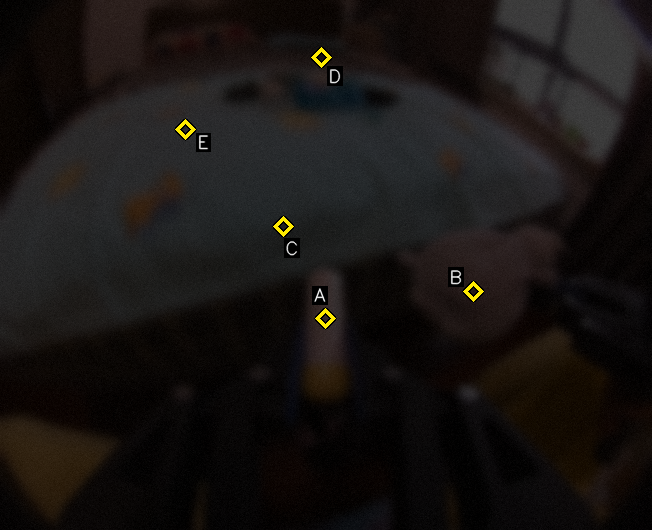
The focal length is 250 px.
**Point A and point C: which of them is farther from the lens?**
Point C

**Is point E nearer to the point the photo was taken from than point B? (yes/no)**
No

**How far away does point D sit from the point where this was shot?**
0.906 m

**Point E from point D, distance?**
1.093 m

